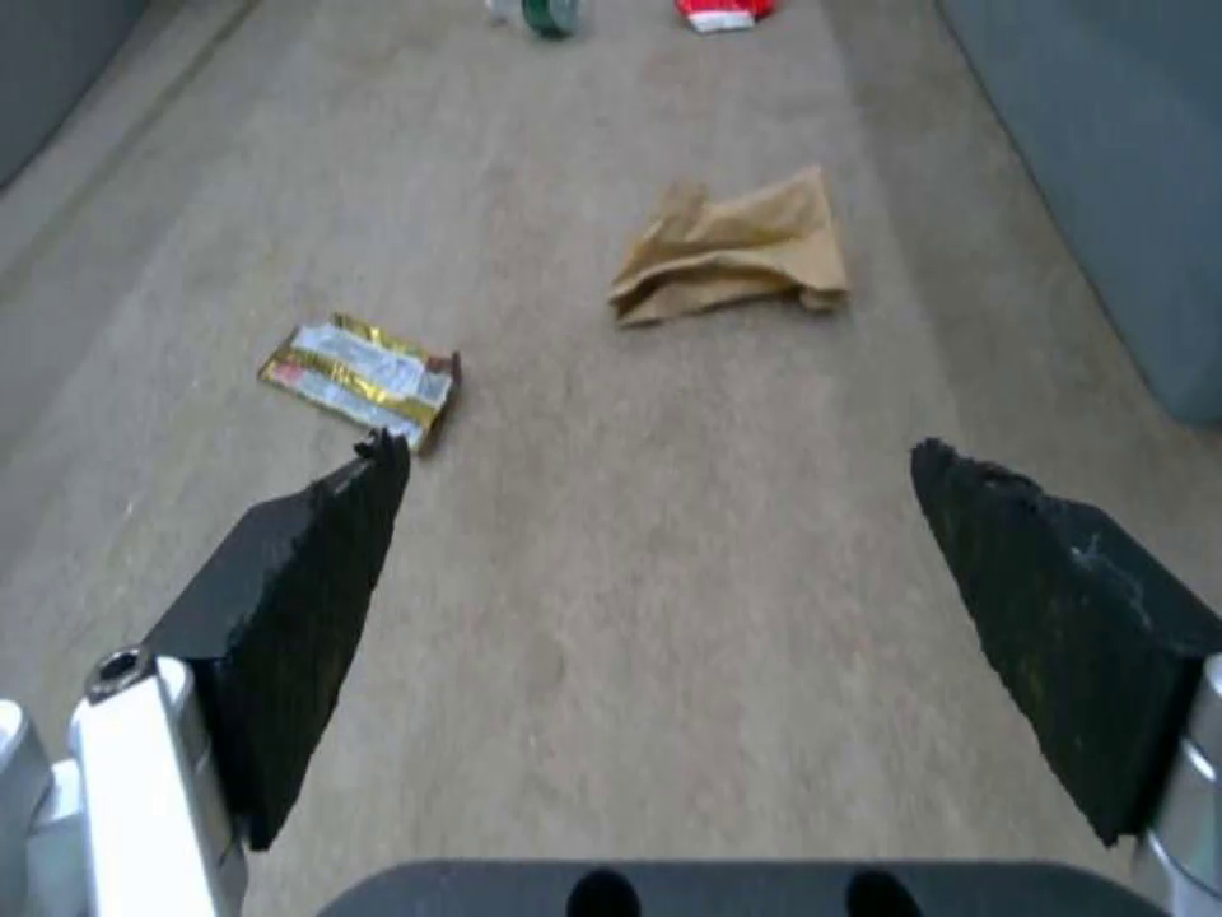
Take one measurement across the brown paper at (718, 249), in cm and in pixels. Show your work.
Physical size: about 16.0 cm
Edges: (627, 260), (837, 236)
Size in the image = sqrt((837 - 627)^2 + (260 - 236)^2) = 211 px
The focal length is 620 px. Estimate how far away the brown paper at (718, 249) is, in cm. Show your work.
Depth = focal length * physical size / size in the image = 620 * 16.0 / 211 = 47.0 cm
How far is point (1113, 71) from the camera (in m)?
0.417
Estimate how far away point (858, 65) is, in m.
0.683
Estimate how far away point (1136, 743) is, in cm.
7.5
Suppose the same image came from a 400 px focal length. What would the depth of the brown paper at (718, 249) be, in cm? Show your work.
Depth = focal length * physical size / size in the image = 400 * 16.0 / 211 = 30.3 cm
